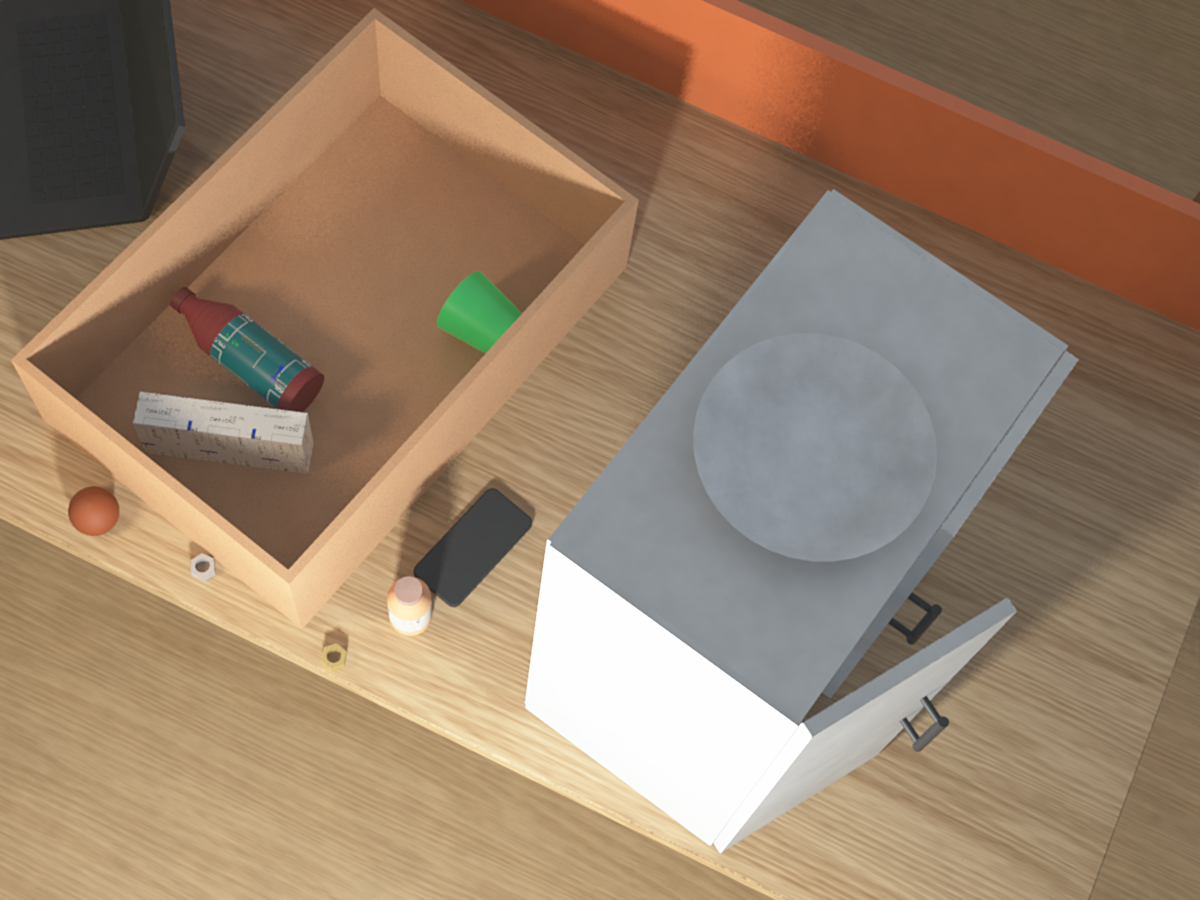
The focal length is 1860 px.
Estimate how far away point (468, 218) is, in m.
2.307
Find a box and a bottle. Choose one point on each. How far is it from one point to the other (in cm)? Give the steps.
Box: pixel (224, 432), depth ≈ 208.2 cm
Bottle: pixel (250, 352), depth ≈ 215.1 cm
Gap across the image ≈ 9.5 cm
Depth gap = 215.1 - 208.2 = 6.9 cm
Total distance = √(gap across the image² + depth gap²) = √(9.5² + 6.9²) = 11.7 cm
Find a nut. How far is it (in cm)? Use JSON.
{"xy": [330, 650], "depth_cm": 208.7}
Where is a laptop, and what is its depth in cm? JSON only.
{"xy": [85, 112], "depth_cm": 231.4}
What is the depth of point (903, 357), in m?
1.644
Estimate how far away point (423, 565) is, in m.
2.133
